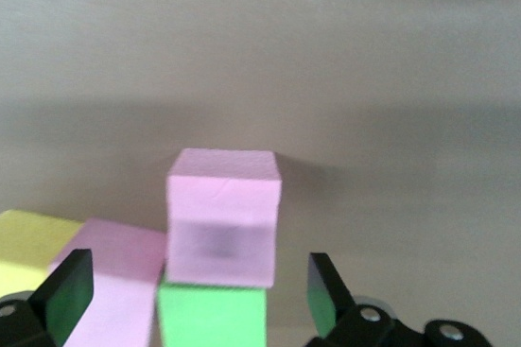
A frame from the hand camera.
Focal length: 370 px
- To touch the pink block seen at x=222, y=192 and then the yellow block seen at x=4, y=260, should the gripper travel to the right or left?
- Left.
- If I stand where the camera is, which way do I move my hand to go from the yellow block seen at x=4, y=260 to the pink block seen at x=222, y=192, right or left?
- Right.
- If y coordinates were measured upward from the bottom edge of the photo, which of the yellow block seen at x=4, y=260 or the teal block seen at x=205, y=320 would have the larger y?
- The yellow block.
